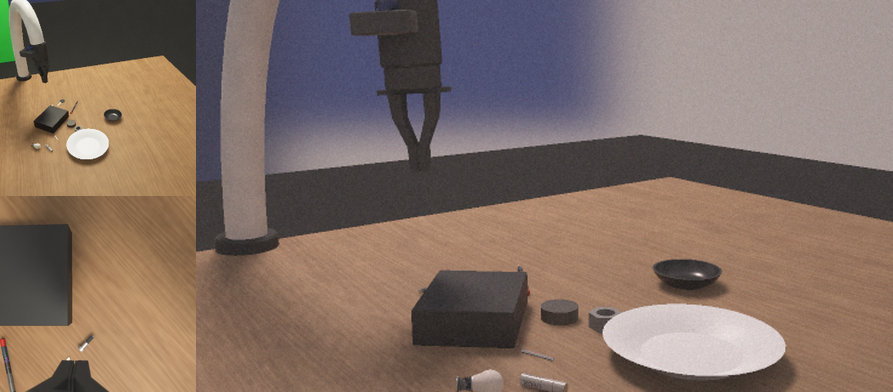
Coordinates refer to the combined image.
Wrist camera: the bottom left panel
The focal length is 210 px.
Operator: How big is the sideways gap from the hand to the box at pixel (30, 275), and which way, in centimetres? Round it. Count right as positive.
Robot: -7
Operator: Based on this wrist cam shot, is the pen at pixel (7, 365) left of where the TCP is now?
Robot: Yes
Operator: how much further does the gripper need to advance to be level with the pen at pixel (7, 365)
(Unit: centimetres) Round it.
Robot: 15
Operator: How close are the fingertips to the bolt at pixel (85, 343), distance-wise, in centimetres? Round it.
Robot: 15
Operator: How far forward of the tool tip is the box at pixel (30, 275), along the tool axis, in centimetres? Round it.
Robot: 12
